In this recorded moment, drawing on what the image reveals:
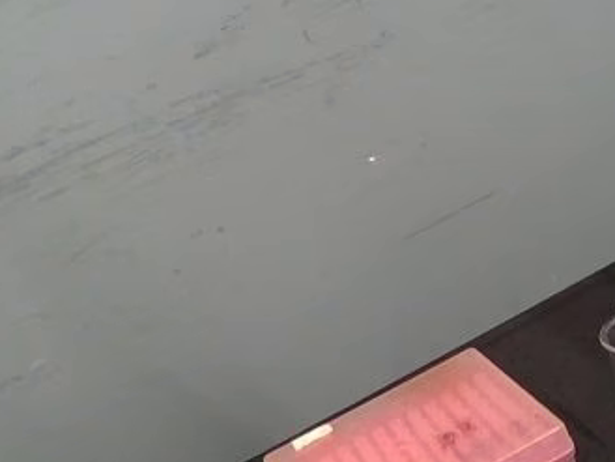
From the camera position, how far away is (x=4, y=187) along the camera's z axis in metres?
0.59

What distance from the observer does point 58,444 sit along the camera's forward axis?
0.66 meters

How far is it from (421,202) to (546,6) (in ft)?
0.69

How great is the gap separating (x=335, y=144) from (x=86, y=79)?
0.684ft

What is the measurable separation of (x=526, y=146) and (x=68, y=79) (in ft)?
1.34

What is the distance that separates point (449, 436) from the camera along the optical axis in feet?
0.99

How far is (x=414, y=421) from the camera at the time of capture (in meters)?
0.33

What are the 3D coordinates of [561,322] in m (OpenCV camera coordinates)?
(0.151, 0.054, 0.431)

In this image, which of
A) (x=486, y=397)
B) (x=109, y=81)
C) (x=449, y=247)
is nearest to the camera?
(x=486, y=397)

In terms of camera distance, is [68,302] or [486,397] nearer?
[486,397]

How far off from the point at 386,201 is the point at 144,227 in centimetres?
21.3

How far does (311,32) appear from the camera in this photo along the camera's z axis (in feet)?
2.04

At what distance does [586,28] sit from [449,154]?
17.4cm

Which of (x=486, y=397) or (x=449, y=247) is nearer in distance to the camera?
(x=486, y=397)

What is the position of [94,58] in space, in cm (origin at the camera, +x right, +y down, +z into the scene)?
(-16.3, -13.1, 58.5)

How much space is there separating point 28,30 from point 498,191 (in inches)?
16.73

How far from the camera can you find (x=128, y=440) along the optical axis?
2.200ft

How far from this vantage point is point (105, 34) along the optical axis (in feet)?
1.91

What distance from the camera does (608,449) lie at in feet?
1.06

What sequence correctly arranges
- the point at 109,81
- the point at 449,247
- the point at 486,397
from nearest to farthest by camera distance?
the point at 486,397 → the point at 109,81 → the point at 449,247

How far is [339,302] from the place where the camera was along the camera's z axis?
68.8 cm

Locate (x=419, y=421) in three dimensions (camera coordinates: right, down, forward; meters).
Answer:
(0.050, 0.085, 0.323)

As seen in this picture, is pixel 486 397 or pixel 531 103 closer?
pixel 486 397
